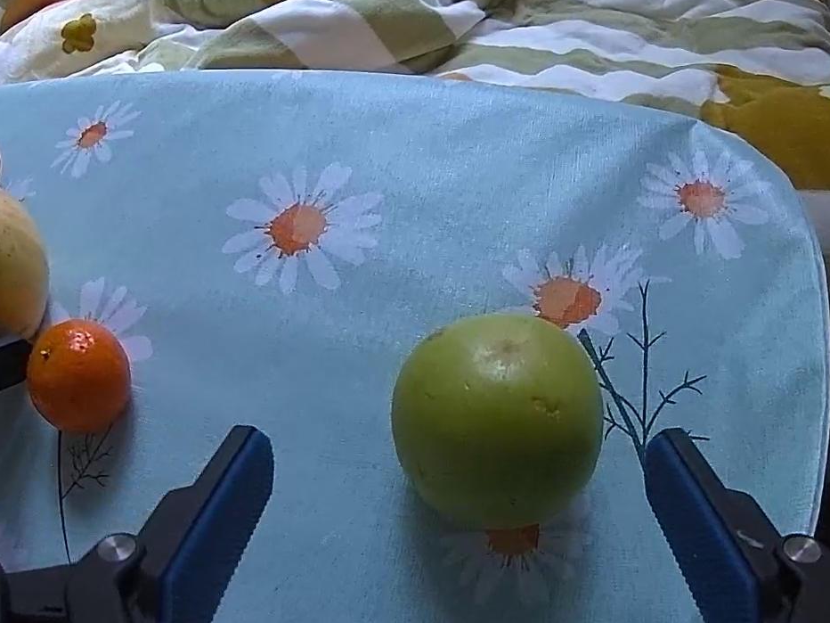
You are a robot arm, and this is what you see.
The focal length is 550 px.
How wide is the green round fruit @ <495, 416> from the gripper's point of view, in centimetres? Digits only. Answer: 4.9
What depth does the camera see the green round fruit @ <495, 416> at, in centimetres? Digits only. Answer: 11.1
